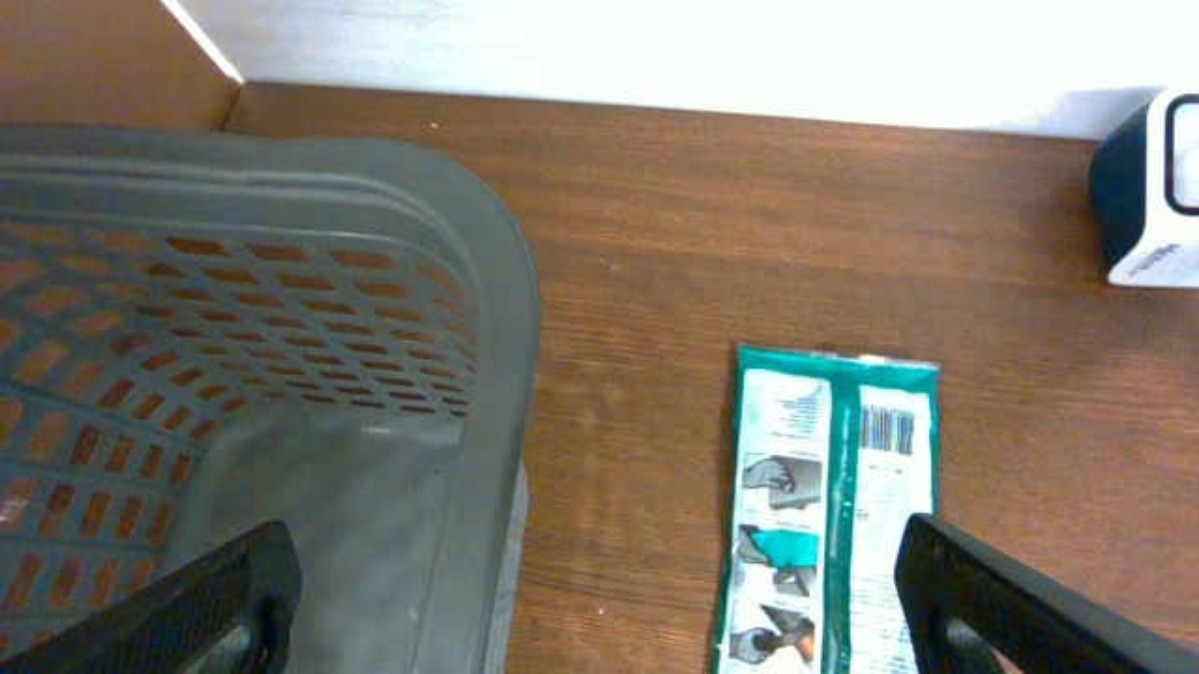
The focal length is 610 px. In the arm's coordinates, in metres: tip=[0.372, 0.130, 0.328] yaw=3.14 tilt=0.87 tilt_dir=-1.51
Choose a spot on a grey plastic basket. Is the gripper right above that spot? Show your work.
Grey plastic basket: at (268, 291)
Spot straight below the gripper: (632, 590)
Gap right in the image ≈ -0.155 m
Gap up in the image ≈ 0.118 m
Image right, in the arm's axes = (cos(yaw), sin(yaw)) = (cos(3.14), sin(3.14)) = (-1.000, 0.002)
Image up, in the arm's axes = (-sin(yaw), cos(yaw)) = (-0.002, -1.000)
Move = gap right * image right + gap up * image up = -0.155 * (-1.000, 0.002) + 0.118 * (-0.002, -1.000) = (0.155, -0.118) m
Target = tip + move = (0.372, 0.130) + (0.155, -0.118) = (0.527, 0.012) m
Distance to move = sqrt(0.155^2 + (-0.118)^2) = 0.195 m
Lined up (within 0.02 m)? 0.195 >= 0.02, so no
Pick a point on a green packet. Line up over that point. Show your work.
Green packet: at (834, 422)
Spot straight below the gripper: (632, 590)
Gap right in the image ≈ 0.141 m
Gap up in the image ≈ 0.109 m
Image right, in the arm's axes = (cos(yaw), sin(yaw)) = (cos(3.14), sin(3.14)) = (-1.000, 0.002)
Image up, in the arm's axes = (-sin(yaw), cos(yaw)) = (-0.002, -1.000)
Move = gap right * image right + gap up * image up = 0.141 * (-1.000, 0.002) + 0.109 * (-0.002, -1.000) = (-0.141, -0.109) m
Target = tip + move = (0.372, 0.130) + (-0.141, -0.109) = (0.231, 0.021) m
Distance to move = sqrt((-0.141)^2 + (-0.109)^2) = 0.178 m
Lined up already (within 0.02 m)? 0.178 >= 0.02, so no
